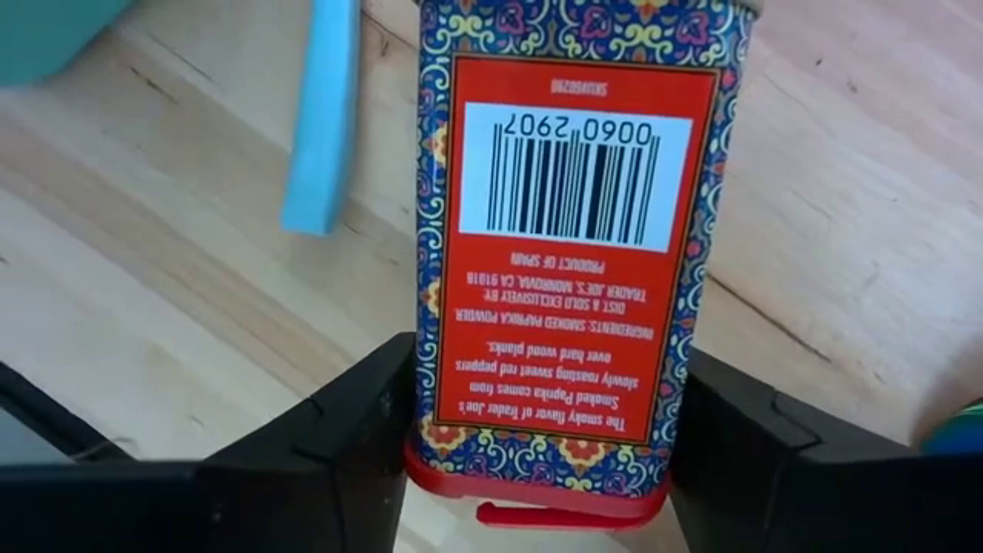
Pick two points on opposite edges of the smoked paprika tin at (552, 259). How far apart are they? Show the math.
Real span ~ 4.3 cm
Opposite edges: (418, 255), (702, 265)
Span in pixels = sqrt((702 - 418)**2 + (265 - 255)**2) = 284 px
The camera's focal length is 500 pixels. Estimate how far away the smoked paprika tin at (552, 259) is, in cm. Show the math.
Depth = focal length * real span / span in pixels = 500 * 4.3 / 284 = 7.6 cm
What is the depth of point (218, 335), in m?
0.17
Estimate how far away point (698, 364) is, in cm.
8.5
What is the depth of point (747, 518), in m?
0.07
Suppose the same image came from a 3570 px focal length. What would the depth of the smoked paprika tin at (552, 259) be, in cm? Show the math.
Depth = focal length * real span / span in pixels = 3570 * 4.3 / 284 = 54.1 cm
